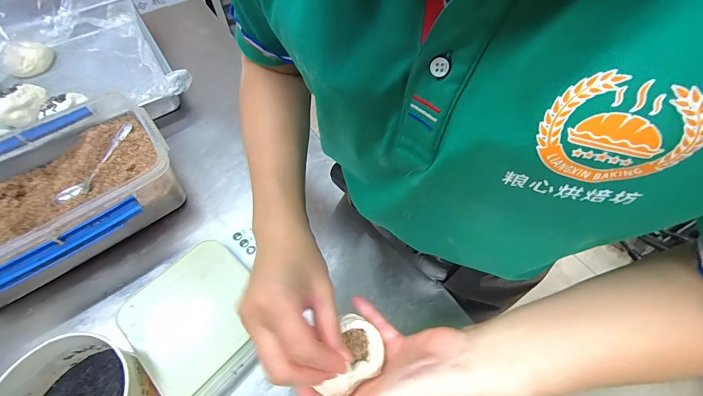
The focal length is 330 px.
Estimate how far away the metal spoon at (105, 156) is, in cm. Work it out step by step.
Edge pixels: (133, 126), (60, 202)
Real size across the view ≈ 16.1 cm
Apparent size = √((133 − 60)² + (202 − 126)²) = 105 px
Distance = focal length × real size ÷ apparent size = 330 × 16.1 ÷ 105 = 50.6 cm
